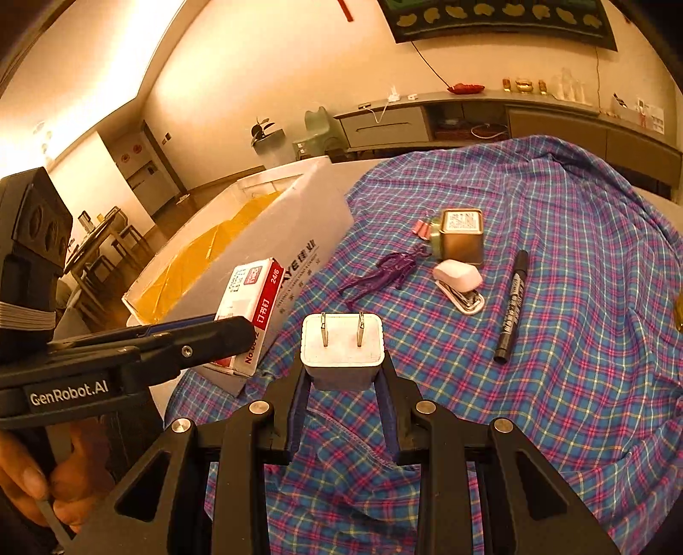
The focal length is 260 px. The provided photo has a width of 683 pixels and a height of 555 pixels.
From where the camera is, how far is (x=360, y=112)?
1403 mm

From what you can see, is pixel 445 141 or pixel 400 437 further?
pixel 445 141

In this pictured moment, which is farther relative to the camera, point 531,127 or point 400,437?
point 531,127

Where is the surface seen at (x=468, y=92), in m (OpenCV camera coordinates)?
(0.724, -1.125, 1.062)

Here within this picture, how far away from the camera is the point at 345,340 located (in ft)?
0.32

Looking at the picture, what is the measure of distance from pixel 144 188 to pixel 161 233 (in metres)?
2.08

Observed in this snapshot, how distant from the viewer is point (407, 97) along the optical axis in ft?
4.28

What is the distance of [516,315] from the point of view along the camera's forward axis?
197 millimetres

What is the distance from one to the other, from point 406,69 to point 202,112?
2760 millimetres

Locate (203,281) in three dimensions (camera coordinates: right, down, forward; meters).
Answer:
(-0.121, -0.006, 0.208)

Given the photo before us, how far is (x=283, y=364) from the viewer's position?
248 millimetres

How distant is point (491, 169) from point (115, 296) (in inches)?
140.69

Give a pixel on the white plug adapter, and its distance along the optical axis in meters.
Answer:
(341,350), 0.094 meters

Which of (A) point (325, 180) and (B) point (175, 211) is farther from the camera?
(B) point (175, 211)

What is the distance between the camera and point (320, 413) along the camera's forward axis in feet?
0.69

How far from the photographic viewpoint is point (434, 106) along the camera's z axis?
1.25m

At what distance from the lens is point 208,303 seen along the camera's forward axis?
215 mm

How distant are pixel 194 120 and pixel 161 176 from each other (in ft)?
7.51
